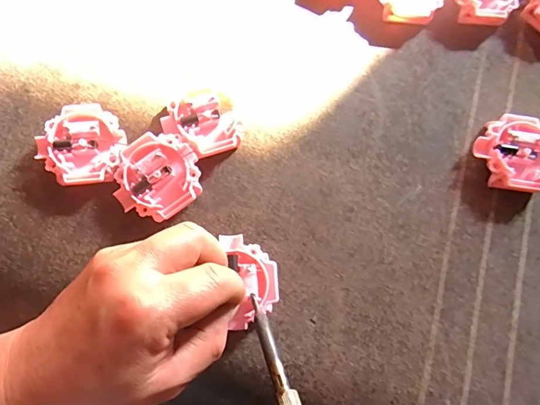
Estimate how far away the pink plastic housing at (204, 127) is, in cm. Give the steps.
Edges: (160, 121), (239, 121)
Physical size ≈ 5.3 cm
Size in the image = 239 - 160 = 79 px
Focal length ≈ 410 px
Depth = focal length * physical size / size in the image = 410 * 5.3 / 79 = 27.5 cm
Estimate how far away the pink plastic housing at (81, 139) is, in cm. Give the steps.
Edges: (35, 143), (127, 143)
Physical size ≈ 6.0 cm
Size in the image = 127 - 35 = 92 px
Depth = focal length * physical size / size in the image = 410 * 6.0 / 92 = 26.7 cm
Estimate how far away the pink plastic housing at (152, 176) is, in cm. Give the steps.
Edges: (160, 133), (160, 222)
Physical size ≈ 5.7 cm
Size in the image = 222 - 133 = 89 px
Depth = focal length * physical size / size in the image = 410 * 5.7 / 89 = 26.3 cm
